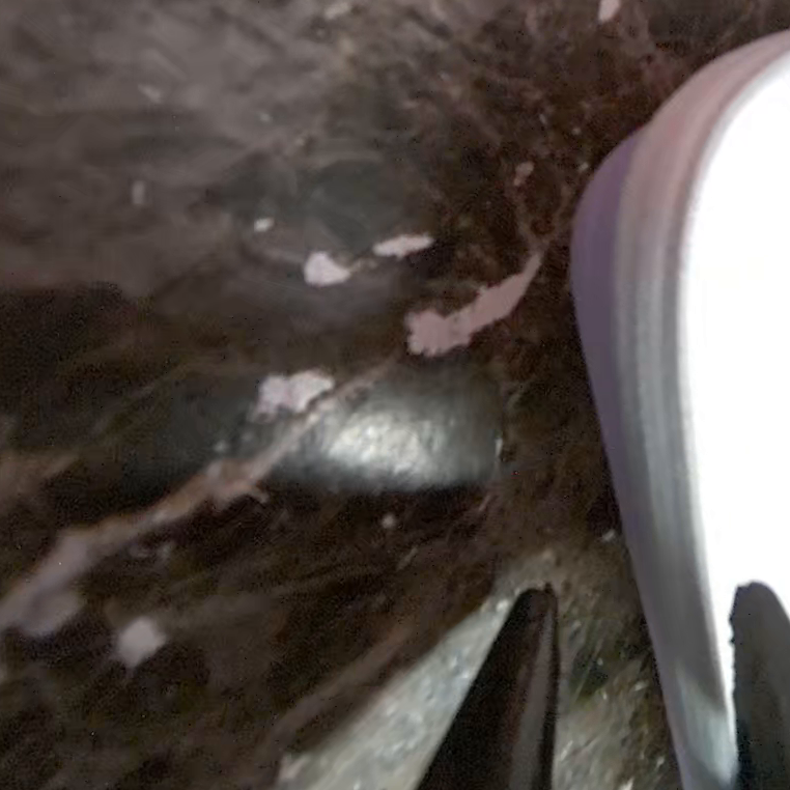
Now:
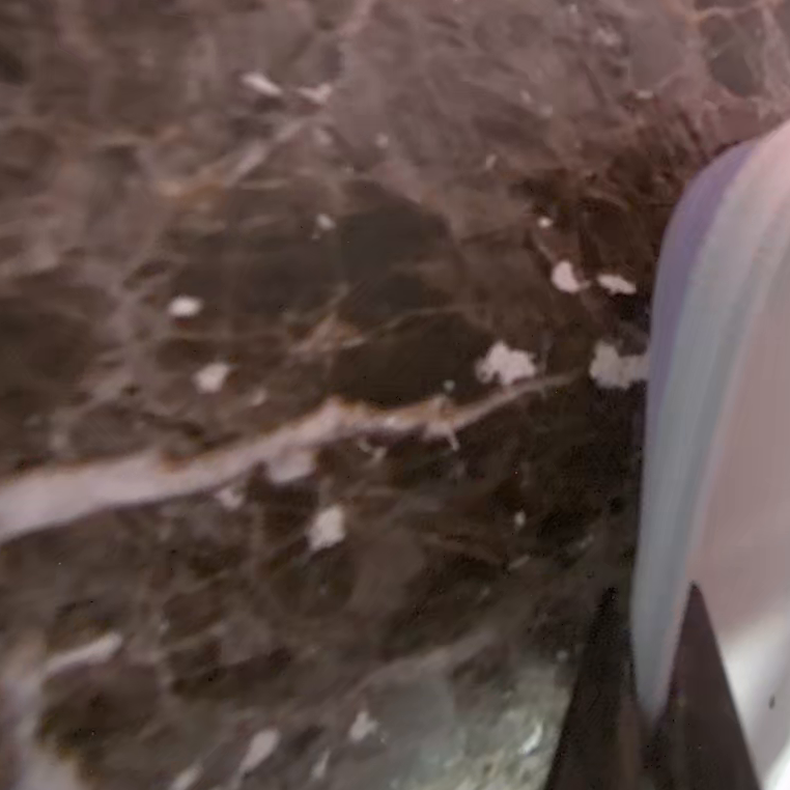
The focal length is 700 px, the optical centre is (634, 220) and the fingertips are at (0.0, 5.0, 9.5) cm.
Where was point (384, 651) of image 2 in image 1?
[280, 702]
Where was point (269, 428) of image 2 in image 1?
out of view
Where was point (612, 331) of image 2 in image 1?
[421, 296]
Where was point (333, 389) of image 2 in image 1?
[61, 522]
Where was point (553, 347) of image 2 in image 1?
[346, 350]
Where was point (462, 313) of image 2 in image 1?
[197, 369]
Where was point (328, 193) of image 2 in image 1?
out of view
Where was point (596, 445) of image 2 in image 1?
[456, 411]
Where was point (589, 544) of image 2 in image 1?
[489, 503]
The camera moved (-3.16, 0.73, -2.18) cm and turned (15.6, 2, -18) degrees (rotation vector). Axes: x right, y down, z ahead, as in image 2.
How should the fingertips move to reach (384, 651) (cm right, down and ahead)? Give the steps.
Same point in image 1: (280, 702)
Lens distortion: small
Corrected for the turn = (280, 702) rotated by (-15.6, -2, 18) degrees = (-50, 876)
Shift in x = -50 - 384 = -434 px
Pixels from centre = -50 - 634 = -684 px
Depth = (focal length * move right - pixels from centre * move ahead) / shift = (700 * (-3.16) - (-684) * (-2.18)) / (-434) = (-2212 - 1491.12) / (-434) = -3703.12 / (-434) = 8.5 cm
Right of the camera ≈ -3.1 cm
Down from the camera ≈ 4.9 cm
From the fingertips = (right, down, depth) - fingertips = (-3.1, 4.9, 8.5) - (0.0, 5.0, 9.5) = (-3.1, -0.1, -1.0) cm
Between the fingers? maybe
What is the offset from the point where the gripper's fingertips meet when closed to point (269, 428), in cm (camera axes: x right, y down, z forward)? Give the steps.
Same point in image 1: out of view, so can't triangulate
Depth by eye ≈ 7.6 cm
Right of the camera ≈ -4.0 cm
Down from the camera ≈ 2.1 cm
From the fingertips = (right, down, depth) - fingertips = (-4.0, 2.1, 7.6) - (0.0, 5.0, 9.5) = (-4.0, -2.9, -1.9) cm
Between the fingers? no
